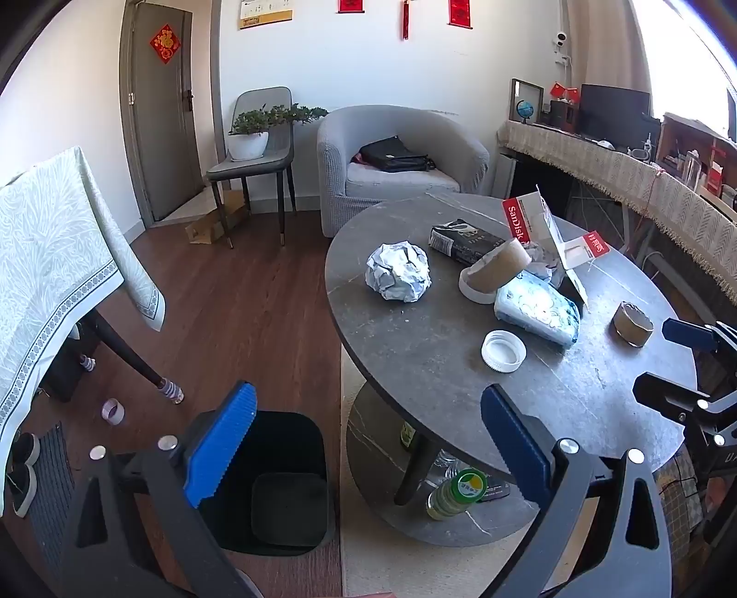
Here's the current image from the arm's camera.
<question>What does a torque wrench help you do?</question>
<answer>It helps you tighten a bolt or nut to a specific torque.</answer>
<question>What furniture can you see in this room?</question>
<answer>There is a round table with a lower shelf, an armchair, a chair holding a potted plant, a cloth-covered table on the left and a long desk on the right.</answer>
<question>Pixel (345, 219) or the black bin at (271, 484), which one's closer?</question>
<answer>the black bin at (271, 484)</answer>
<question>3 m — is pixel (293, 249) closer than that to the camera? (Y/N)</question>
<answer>Y</answer>
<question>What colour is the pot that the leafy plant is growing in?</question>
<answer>The plant pot is white.</answer>
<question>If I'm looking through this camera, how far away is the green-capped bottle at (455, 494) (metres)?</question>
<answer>0.290 m</answer>
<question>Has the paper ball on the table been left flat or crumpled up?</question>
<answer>It is crumpled up into a rough ball.</answer>
